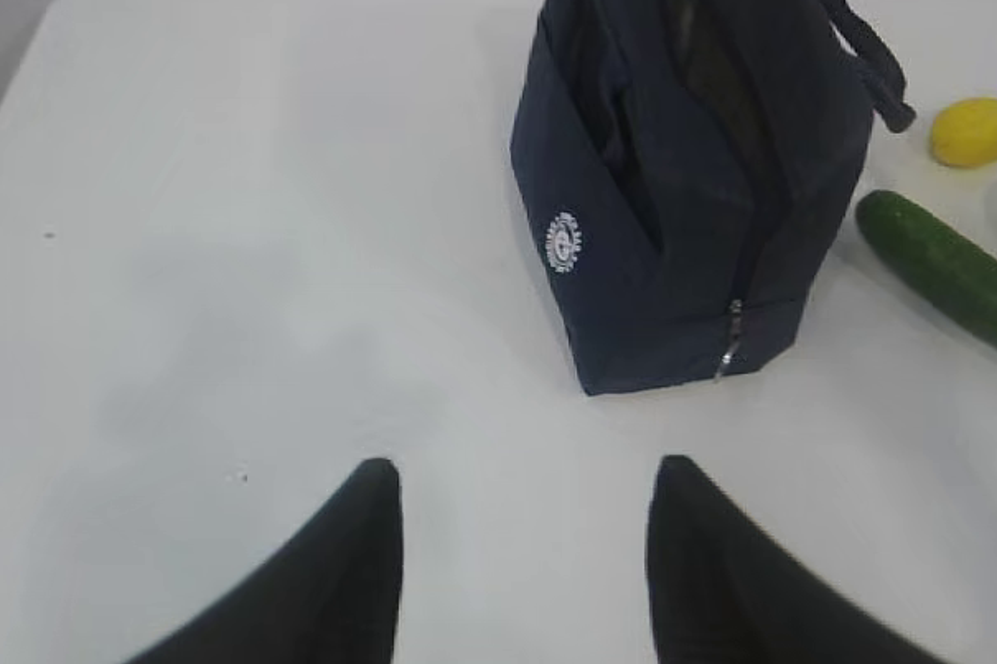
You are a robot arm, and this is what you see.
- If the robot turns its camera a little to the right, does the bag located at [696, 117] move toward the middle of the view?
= yes
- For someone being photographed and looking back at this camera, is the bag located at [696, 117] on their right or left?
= left
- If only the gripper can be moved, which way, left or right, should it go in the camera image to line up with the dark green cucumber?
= right
